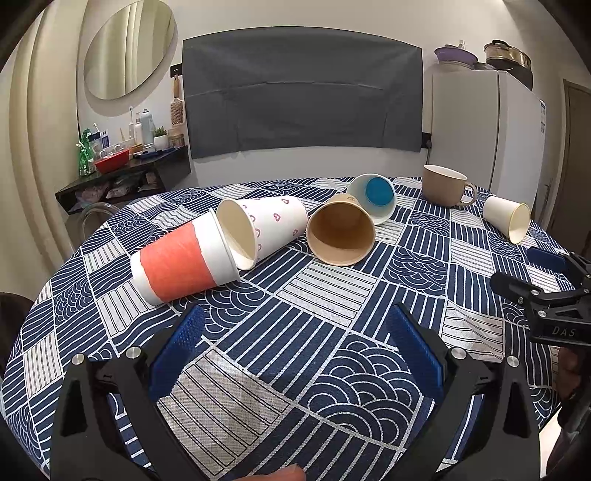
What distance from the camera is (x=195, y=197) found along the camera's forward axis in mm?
438

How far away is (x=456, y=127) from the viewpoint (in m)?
0.778

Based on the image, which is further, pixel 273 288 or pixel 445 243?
pixel 445 243

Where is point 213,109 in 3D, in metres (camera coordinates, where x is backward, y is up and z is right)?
(-0.839, 0.582, -0.358)

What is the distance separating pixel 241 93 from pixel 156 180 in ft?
1.687

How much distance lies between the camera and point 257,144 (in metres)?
0.944

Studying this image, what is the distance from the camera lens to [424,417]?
9.6 centimetres

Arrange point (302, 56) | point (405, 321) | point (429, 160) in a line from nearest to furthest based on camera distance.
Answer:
point (405, 321)
point (302, 56)
point (429, 160)

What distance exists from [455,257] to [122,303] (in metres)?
0.398

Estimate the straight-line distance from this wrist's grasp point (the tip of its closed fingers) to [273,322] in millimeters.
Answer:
60

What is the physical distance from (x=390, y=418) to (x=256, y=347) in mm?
109

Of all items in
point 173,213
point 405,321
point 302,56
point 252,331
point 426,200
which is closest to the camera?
point 405,321

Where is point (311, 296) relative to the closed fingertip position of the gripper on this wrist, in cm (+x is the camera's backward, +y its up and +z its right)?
(-7.2, -1.6, 1.5)

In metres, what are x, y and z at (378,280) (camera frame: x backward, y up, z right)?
(-0.218, -0.039, 0.084)

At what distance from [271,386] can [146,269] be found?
0.443ft

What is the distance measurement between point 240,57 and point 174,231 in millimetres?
967

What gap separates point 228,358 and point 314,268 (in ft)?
0.427

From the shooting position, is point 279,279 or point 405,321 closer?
point 405,321

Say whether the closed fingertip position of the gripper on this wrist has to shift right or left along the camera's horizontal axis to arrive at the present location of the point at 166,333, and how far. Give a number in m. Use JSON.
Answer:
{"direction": "left", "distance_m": 0.051}

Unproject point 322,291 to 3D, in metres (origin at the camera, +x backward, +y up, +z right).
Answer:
(-0.209, -0.046, 0.026)

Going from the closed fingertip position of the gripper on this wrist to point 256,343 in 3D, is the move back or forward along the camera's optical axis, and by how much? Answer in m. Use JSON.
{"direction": "forward", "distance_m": 0.029}

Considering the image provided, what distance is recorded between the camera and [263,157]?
978mm

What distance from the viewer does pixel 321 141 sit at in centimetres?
96.5

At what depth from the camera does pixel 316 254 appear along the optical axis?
0.796 feet

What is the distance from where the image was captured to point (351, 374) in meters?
0.134

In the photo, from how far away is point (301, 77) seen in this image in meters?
0.809

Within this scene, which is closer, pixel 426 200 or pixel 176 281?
pixel 176 281
